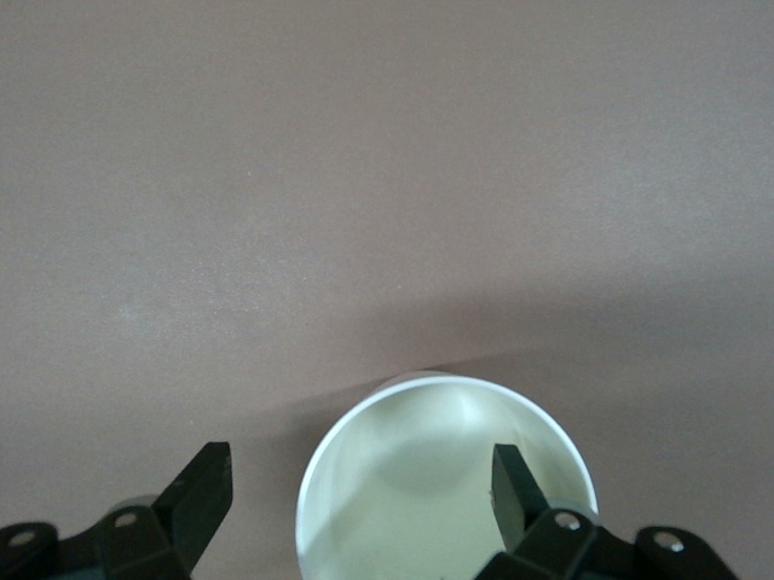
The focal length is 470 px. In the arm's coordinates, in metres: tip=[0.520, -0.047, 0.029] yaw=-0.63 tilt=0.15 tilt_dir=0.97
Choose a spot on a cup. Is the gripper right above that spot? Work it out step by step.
Cup: pixel (396, 500)
Where the gripper would land: (366, 452)
Gap right in the image: about 0.012 m
Gap up in the image: about -0.020 m
Image right, in the arm's axes = (cos(yaw), sin(yaw)) = (cos(-0.63), sin(-0.63)) = (0.808, -0.589)
Image up, in the arm's axes = (-sin(yaw), cos(yaw)) = (0.589, 0.808)
Move = gap right * image right + gap up * image up = 0.012 * (0.808, -0.589) + (-0.020) * (0.589, 0.808) = (-0.002, -0.023) m
New position = tip + move = (0.520, -0.047) + (-0.002, -0.023) = (0.518, -0.070) m
Distance to move = sqrt((-0.002)^2 + (-0.023)^2) = 0.023 m
Lined up (within 0.02 m)? 0.023 >= 0.02, so no
